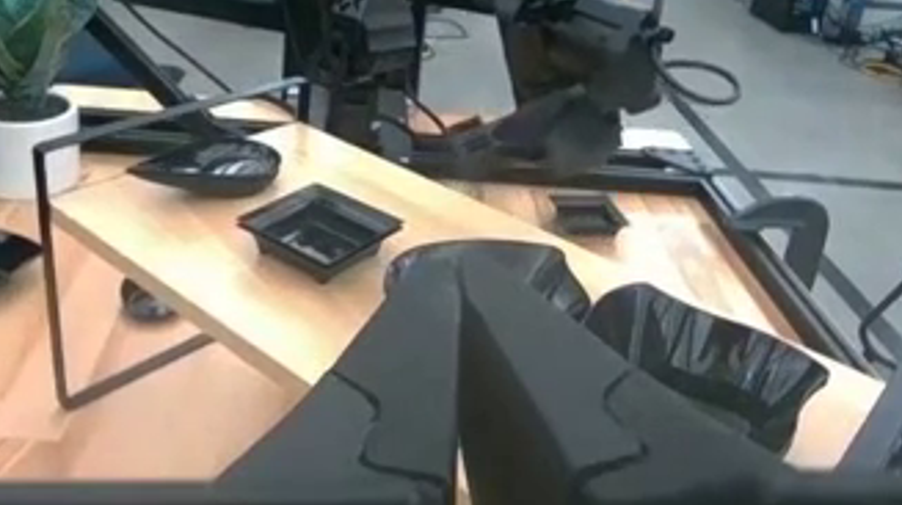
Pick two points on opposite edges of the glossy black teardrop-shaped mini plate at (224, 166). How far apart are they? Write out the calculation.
Real size ~ 8.2 cm
Edge pixels: (131, 168), (277, 168)
Size in pixels = 277 - 131 = 146 px
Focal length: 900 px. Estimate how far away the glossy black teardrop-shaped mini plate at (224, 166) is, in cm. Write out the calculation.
Depth = focal length * real size / size in pixels = 900 * 8.2 / 146 = 50.5 cm
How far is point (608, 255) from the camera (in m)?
0.796
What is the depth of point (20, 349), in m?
0.601
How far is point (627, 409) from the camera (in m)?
0.068
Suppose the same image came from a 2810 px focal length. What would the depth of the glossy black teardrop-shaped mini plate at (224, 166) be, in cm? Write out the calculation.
Depth = focal length * real size / size in pixels = 2810 * 8.2 / 146 = 157.8 cm
